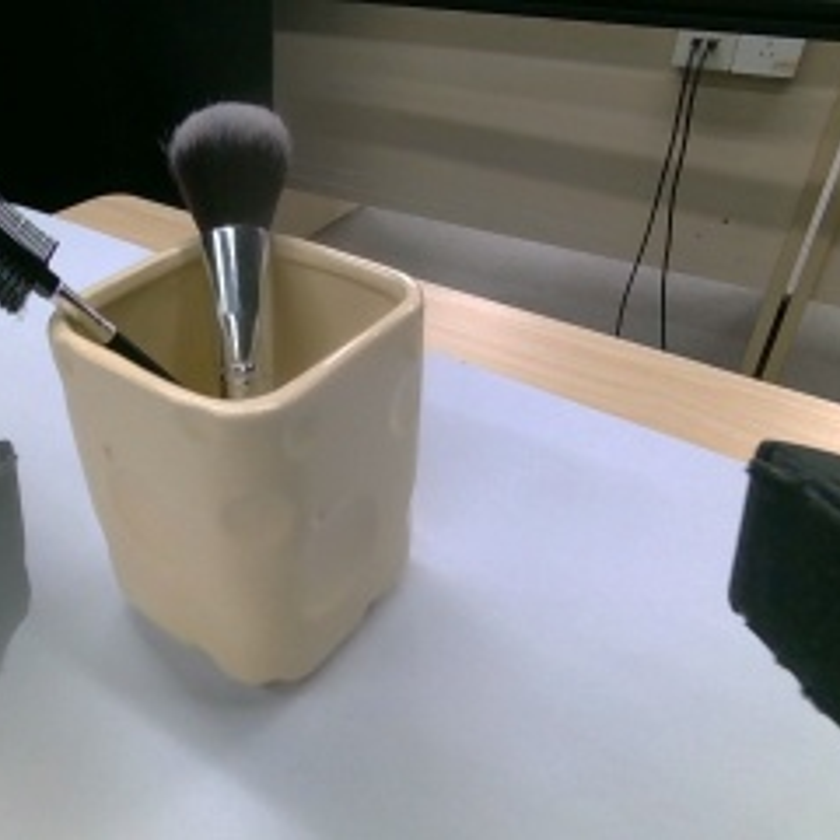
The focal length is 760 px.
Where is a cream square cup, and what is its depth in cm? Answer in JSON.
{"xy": [253, 491], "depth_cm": 17.6}
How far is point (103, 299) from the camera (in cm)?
21.2
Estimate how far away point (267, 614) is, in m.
0.204
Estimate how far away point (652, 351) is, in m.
0.410
